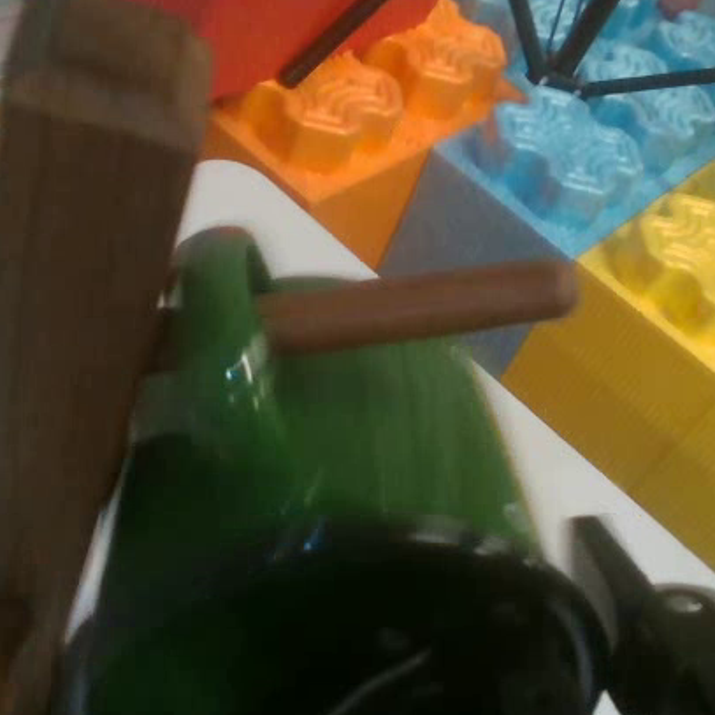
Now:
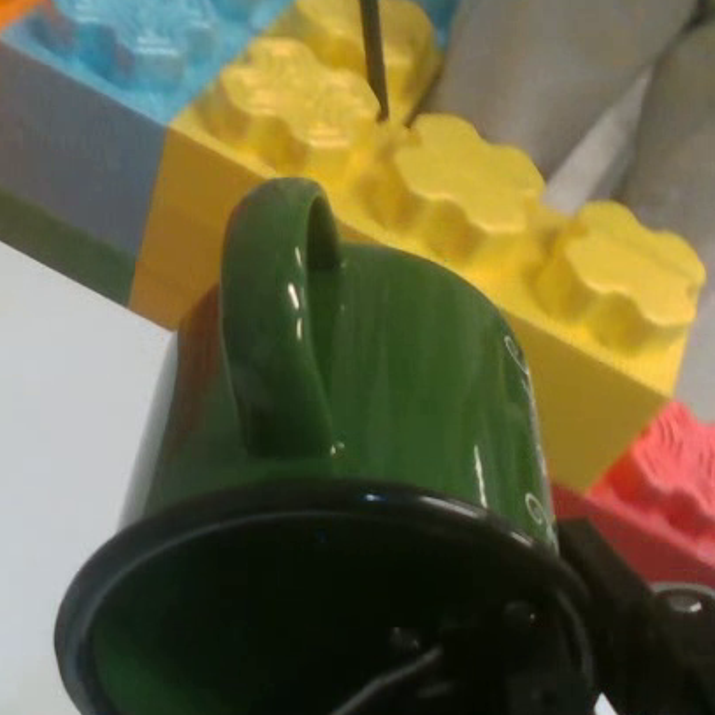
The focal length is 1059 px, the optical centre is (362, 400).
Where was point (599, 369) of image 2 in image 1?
out of view
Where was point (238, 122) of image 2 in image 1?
[649, 270]
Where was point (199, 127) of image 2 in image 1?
[605, 268]
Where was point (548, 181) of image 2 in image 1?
out of view
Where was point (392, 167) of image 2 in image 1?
out of view
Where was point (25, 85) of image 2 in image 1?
[446, 195]
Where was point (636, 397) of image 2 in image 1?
out of view
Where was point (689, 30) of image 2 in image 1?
out of view
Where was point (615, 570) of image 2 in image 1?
on the gripper
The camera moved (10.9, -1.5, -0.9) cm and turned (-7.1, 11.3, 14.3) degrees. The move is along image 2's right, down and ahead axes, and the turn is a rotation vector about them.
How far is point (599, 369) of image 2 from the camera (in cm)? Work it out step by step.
Match in image 1: out of view, so can't triangulate
Depth: about 83.1 cm
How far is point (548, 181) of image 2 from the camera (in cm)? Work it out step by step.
Match in image 1: out of view, so can't triangulate
Depth: about 102.3 cm
